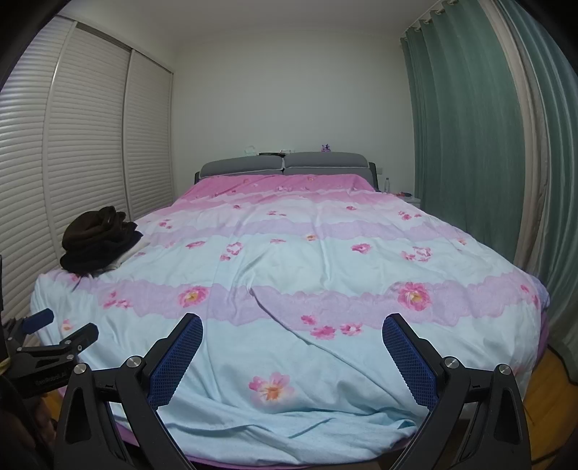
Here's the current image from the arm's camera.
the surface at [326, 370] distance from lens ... 0.267 metres.
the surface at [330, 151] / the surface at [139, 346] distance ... 2.432 metres.
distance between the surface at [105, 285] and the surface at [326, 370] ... 0.620 metres.
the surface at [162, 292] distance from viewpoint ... 0.465 metres.
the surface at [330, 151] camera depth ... 2.268 metres.
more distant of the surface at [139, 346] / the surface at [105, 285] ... The surface at [105, 285].
